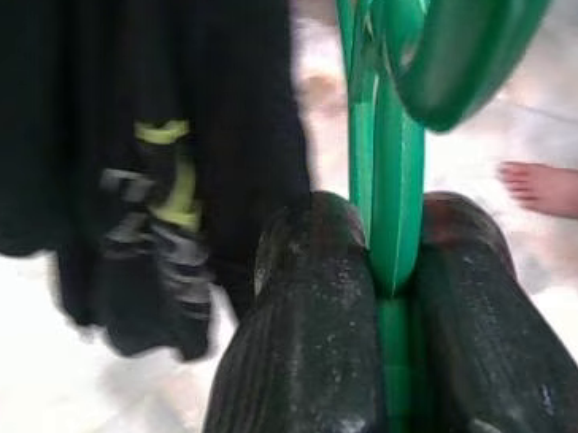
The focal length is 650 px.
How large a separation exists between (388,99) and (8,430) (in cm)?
84.8

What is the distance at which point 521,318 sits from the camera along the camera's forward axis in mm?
63

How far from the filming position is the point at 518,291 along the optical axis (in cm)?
6.8

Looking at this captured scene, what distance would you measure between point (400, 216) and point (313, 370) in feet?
0.069

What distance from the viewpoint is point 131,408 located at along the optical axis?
82.7cm

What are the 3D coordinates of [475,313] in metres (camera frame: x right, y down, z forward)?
(0.019, 0.010, 0.063)

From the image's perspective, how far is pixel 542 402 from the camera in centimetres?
5.7

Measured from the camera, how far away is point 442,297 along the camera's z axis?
0.218 feet

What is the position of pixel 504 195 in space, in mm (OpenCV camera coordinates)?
(369, -35, 1079)

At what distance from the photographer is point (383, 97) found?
68 millimetres

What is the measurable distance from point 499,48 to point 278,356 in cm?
3.5

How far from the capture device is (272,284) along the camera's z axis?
0.071 m

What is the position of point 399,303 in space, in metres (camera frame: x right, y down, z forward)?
(0.013, 0.010, 0.073)

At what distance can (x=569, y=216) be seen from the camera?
106.9 centimetres

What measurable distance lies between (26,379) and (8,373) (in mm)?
23

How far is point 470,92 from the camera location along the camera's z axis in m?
0.060
